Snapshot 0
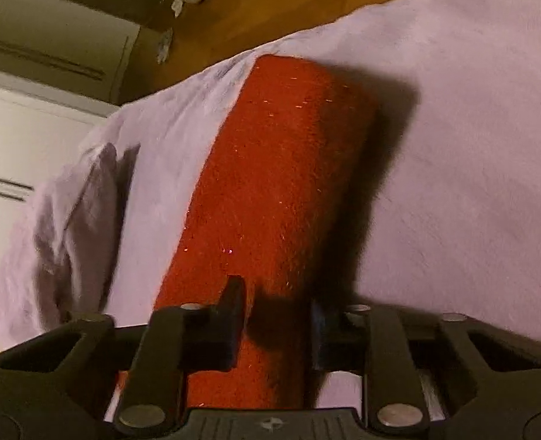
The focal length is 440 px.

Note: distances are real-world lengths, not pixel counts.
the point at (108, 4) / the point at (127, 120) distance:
296.3 centimeters.
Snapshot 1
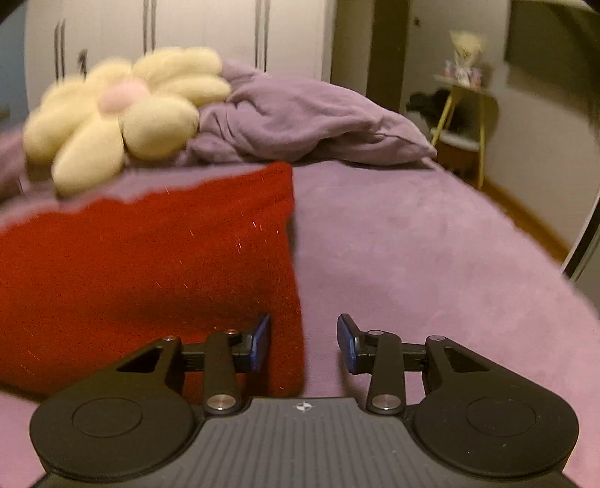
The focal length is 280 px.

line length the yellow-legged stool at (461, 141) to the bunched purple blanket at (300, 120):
164.7 centimeters.
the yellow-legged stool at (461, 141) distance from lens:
155.3 centimeters.
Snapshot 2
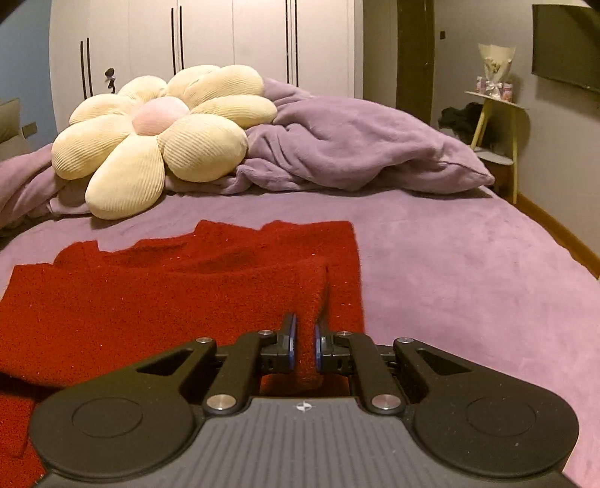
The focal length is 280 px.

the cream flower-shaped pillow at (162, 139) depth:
45.9 centimeters.
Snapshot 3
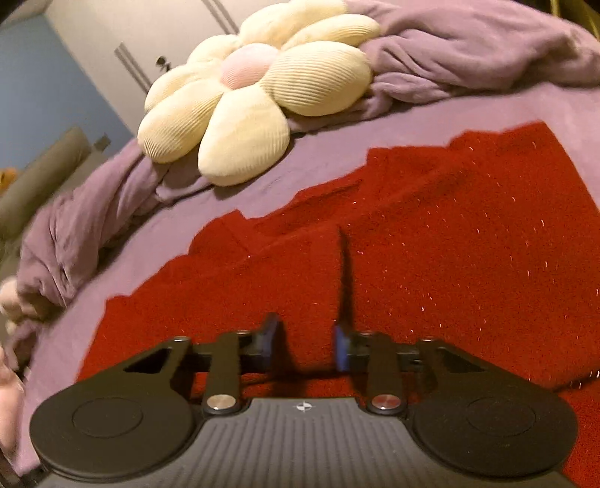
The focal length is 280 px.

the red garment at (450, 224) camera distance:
16.9 centimeters.
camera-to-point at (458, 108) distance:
27.6 centimeters.
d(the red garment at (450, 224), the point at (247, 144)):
32.4 centimeters.
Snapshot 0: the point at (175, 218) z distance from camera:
29.1 centimeters.
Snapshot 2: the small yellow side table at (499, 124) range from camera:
149.4 centimeters.
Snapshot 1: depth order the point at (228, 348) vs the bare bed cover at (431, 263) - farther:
The bare bed cover at (431, 263).
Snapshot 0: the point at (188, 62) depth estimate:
204.8 centimeters.
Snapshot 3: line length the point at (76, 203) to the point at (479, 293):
77.8 centimeters.
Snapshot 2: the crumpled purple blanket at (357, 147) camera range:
40.2 centimeters.
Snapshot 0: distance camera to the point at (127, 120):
48.5 centimeters.
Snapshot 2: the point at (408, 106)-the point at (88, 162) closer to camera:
The point at (88, 162).
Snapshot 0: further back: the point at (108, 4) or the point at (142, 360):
The point at (108, 4).
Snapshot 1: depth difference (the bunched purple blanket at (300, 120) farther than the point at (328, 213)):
9.6 centimeters.
